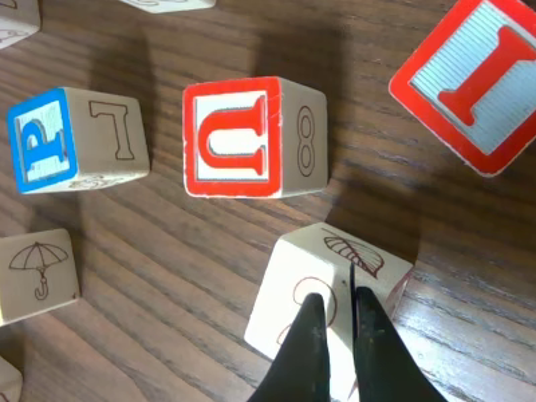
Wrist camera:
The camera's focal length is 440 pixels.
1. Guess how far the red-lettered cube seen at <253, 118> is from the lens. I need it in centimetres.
10.8
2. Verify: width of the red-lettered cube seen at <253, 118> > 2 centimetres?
Yes.
